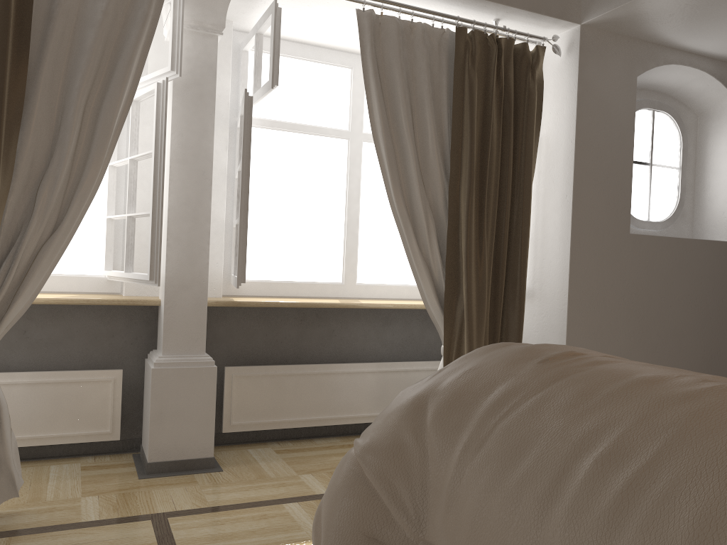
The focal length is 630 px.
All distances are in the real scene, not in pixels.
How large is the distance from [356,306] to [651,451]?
2.92 m

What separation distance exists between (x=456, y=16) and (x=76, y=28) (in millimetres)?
1708

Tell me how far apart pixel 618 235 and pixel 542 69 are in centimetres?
98

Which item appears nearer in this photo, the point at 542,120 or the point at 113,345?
the point at 113,345

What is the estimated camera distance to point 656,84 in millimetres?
3739

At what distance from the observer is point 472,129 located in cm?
306

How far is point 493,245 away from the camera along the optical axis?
10.6 feet

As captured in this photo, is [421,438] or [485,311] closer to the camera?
[421,438]

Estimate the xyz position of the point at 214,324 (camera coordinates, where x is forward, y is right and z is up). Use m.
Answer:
(3.41, -0.81, -0.28)

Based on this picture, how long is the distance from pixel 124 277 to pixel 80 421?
0.73m

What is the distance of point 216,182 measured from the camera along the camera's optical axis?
340 centimetres

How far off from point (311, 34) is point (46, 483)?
2.64 metres

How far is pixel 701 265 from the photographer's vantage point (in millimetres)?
3666

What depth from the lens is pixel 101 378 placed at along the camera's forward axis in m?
3.08

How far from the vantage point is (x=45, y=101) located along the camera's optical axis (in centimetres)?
240

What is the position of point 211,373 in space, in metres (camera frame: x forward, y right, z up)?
(3.00, -0.73, -0.48)

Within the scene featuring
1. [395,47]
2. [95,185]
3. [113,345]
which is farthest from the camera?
[113,345]

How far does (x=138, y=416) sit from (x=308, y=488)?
105 cm

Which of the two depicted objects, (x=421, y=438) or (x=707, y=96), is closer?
(x=421, y=438)

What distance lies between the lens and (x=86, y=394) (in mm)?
3057

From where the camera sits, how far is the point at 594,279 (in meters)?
3.34

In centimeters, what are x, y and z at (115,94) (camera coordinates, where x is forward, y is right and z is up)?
(250, -98, 70)

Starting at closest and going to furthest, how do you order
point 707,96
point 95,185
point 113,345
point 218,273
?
point 95,185, point 113,345, point 218,273, point 707,96
